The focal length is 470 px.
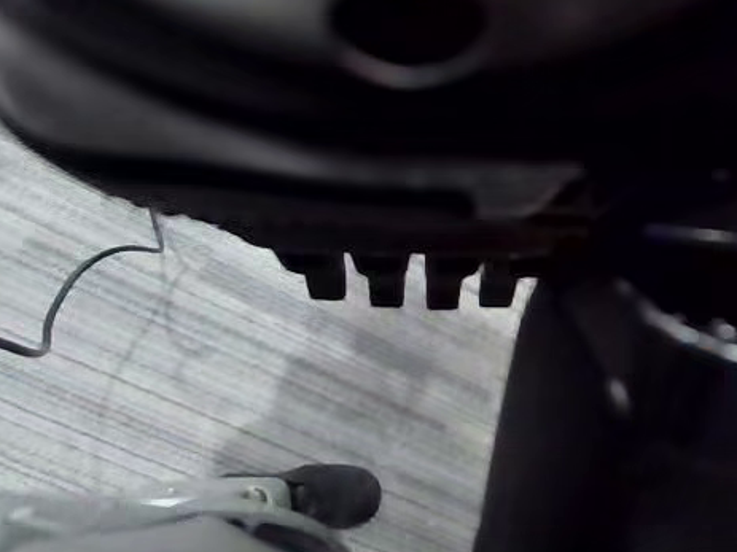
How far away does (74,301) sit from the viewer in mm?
615

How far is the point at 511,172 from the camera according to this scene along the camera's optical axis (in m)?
0.051

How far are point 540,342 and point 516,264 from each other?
0.031 meters

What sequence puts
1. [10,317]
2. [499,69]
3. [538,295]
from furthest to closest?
[10,317] → [538,295] → [499,69]

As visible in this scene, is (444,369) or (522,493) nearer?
(522,493)

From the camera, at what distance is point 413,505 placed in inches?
24.29

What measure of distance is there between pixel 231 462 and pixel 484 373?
35.9 cm

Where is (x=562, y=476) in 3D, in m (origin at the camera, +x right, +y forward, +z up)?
(0.024, 0.053, -0.024)

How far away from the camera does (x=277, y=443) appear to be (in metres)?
0.611

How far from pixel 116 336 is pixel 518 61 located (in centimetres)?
66.1

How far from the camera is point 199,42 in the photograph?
4.5cm

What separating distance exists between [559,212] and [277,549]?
94mm

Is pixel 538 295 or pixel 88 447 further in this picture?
pixel 88 447

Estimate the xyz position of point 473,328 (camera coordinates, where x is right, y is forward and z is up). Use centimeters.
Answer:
(15.5, 68.2, -7.8)

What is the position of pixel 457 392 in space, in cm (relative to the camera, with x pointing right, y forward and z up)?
(12.7, 65.8, -16.7)

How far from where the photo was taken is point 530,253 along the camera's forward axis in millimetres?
77

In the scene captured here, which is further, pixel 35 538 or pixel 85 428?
pixel 85 428

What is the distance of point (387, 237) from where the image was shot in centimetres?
7.5

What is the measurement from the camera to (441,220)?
65mm

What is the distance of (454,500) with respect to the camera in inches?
24.61

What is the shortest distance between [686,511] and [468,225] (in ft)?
0.139

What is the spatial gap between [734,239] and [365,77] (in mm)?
46

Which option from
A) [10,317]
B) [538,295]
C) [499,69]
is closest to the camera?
[499,69]
